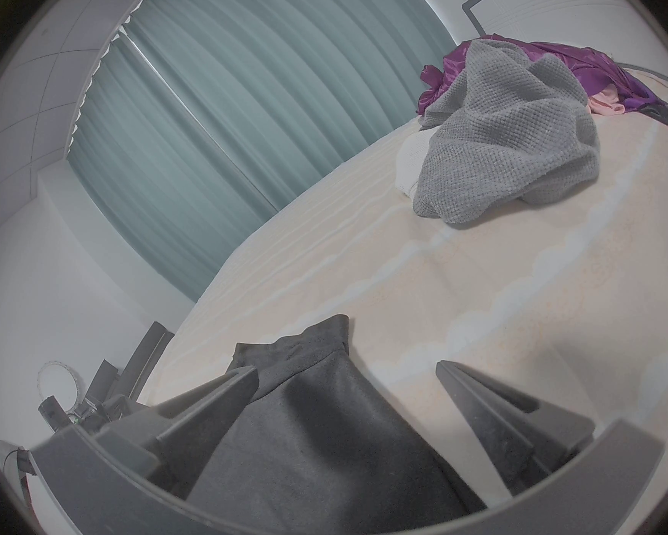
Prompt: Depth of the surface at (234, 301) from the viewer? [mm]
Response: ~363 millimetres

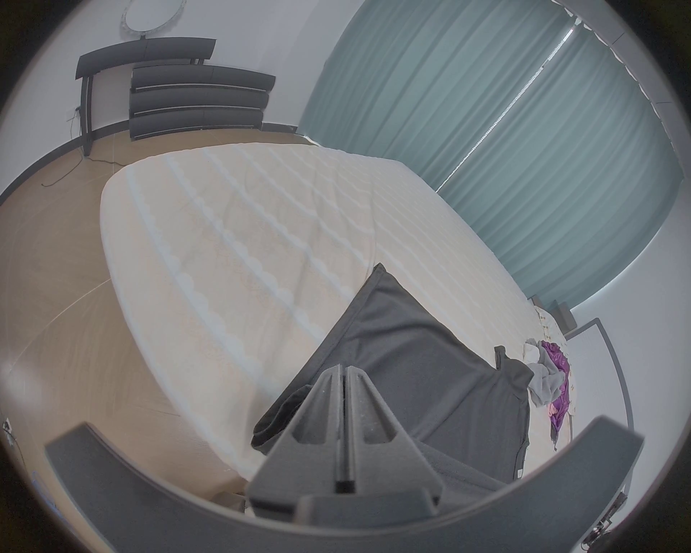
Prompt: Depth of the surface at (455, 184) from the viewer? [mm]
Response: ~1246 millimetres

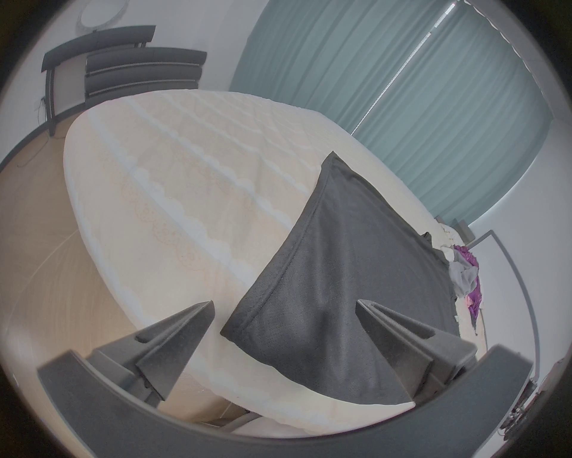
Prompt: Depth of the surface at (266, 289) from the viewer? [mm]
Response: ~114 millimetres

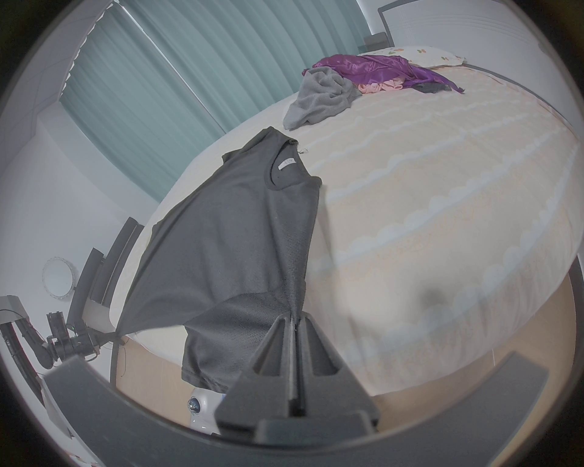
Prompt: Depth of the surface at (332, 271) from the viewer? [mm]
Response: ~131 millimetres

